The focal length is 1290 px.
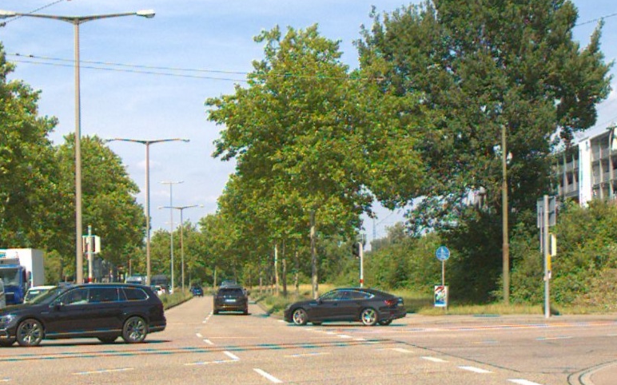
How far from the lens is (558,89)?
230 feet

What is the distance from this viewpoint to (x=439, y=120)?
5993cm

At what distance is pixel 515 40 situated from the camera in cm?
6430

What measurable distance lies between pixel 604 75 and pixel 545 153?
564 centimetres

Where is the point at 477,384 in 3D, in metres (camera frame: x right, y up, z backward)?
(2.36, -2.57, -18.05)

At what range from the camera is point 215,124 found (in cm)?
6163

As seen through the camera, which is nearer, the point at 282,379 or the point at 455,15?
the point at 282,379

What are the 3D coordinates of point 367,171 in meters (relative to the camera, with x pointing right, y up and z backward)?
(2.55, 0.87, -56.66)

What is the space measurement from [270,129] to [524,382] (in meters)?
41.9

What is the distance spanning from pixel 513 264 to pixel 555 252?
2659mm

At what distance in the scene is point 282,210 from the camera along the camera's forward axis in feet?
254

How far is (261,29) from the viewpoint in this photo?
60851 millimetres

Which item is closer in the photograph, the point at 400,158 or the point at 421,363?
the point at 421,363

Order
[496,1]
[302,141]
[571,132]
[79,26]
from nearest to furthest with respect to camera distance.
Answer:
[79,26], [302,141], [496,1], [571,132]

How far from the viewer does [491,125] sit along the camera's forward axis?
63.2 meters

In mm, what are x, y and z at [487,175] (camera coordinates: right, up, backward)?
(8811, 780, -63887)

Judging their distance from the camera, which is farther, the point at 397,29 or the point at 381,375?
the point at 397,29

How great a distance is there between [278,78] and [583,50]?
18.9m

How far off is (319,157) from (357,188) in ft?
18.2

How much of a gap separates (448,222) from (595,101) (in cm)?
1083

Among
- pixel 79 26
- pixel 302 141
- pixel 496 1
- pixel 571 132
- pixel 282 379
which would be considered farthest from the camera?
pixel 571 132

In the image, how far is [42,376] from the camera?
19.7 meters

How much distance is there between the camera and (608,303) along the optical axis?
5642 centimetres
